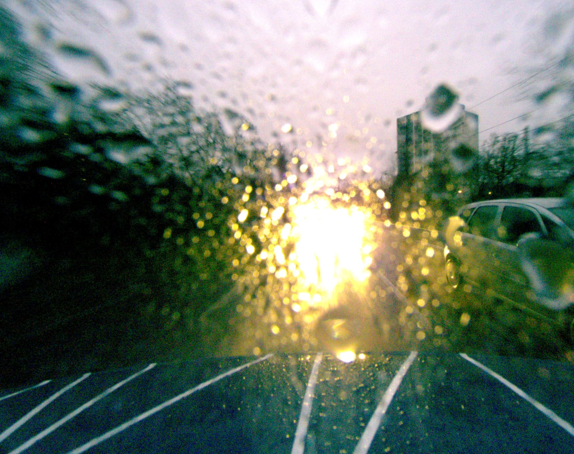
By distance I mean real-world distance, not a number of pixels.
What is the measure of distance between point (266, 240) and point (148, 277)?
7426 millimetres

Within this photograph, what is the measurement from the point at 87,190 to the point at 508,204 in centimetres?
5038

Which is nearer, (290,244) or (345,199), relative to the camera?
(290,244)

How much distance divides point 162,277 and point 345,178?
52312mm

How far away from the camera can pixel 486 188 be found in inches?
2009

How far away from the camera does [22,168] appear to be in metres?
9.57

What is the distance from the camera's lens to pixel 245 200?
2755cm

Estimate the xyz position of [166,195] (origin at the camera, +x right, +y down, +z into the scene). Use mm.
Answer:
(-6450, -1764, 16073)

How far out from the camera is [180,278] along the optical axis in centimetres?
700

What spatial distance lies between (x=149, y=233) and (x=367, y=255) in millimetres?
7515

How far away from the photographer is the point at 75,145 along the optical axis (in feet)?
37.0

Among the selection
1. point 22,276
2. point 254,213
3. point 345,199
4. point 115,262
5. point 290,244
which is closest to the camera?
point 22,276

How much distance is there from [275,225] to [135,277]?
17.5m

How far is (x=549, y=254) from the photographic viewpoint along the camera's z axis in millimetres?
2967

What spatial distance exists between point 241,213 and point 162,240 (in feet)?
40.3

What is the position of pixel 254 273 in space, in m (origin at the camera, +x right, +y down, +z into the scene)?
(-0.84, 1.24, 7.79)

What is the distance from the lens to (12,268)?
13.2 feet

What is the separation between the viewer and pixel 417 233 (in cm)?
1504

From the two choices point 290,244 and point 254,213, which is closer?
point 290,244

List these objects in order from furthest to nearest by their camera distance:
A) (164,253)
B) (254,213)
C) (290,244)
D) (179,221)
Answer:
(254,213) > (179,221) > (290,244) > (164,253)

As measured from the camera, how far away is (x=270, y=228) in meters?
21.1

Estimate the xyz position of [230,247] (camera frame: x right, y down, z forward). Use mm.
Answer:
(-2193, 798, 11569)
